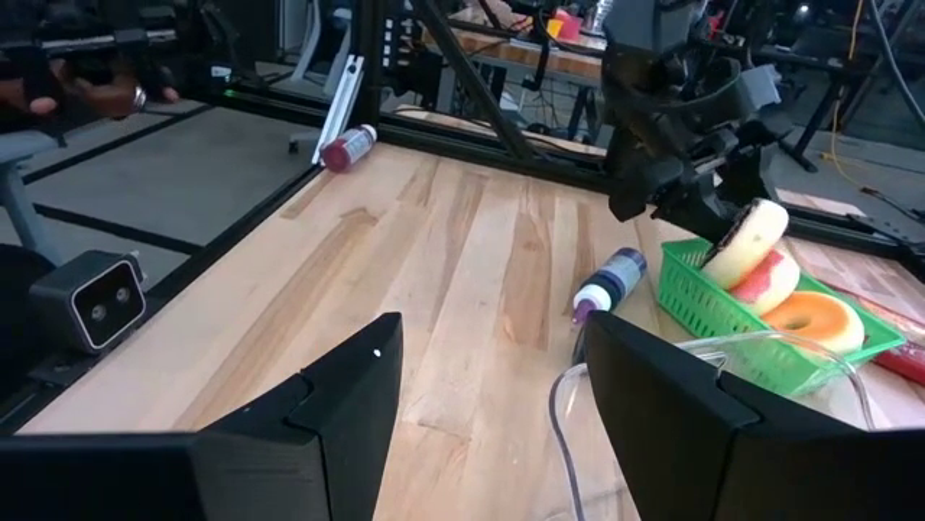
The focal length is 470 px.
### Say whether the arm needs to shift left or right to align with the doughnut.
right

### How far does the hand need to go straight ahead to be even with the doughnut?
around 23.9 centimeters

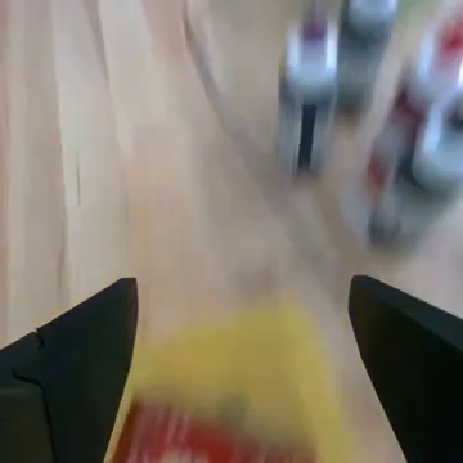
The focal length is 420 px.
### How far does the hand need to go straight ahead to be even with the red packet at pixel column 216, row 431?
around 8.4 centimeters

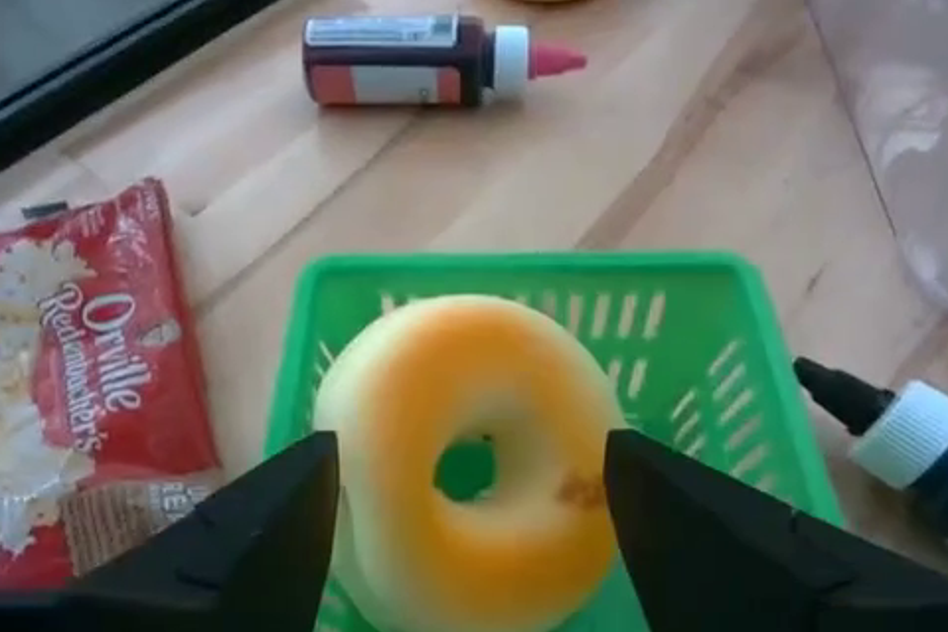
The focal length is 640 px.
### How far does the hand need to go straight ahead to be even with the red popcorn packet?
around 7.3 centimeters

